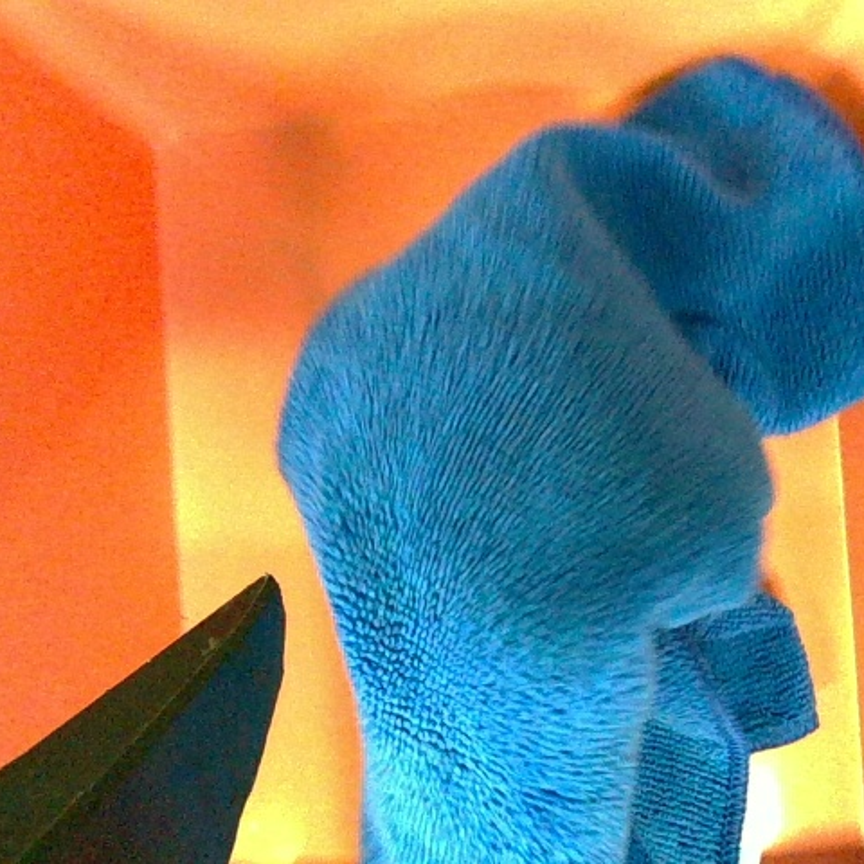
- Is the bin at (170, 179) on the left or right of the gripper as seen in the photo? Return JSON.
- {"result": "left"}
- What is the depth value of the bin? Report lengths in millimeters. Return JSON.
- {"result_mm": 232}
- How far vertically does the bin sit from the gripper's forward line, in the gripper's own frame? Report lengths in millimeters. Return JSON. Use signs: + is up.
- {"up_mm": 28}
